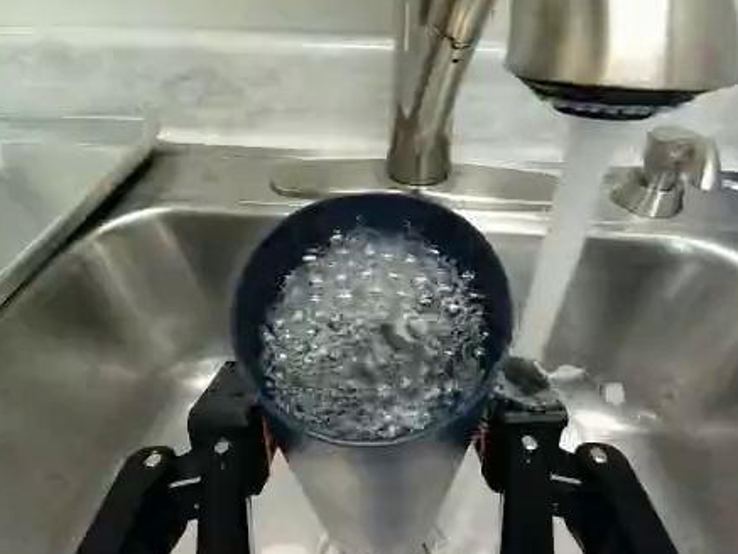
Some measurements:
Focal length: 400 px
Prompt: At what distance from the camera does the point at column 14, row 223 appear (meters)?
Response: 0.33 m

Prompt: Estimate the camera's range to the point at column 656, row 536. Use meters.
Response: 0.10 m

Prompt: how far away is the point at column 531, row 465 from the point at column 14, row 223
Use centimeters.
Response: 41 cm

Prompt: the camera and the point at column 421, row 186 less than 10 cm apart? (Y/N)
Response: N

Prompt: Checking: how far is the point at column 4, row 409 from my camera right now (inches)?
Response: 10 in

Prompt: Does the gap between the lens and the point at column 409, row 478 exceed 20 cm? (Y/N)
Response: N

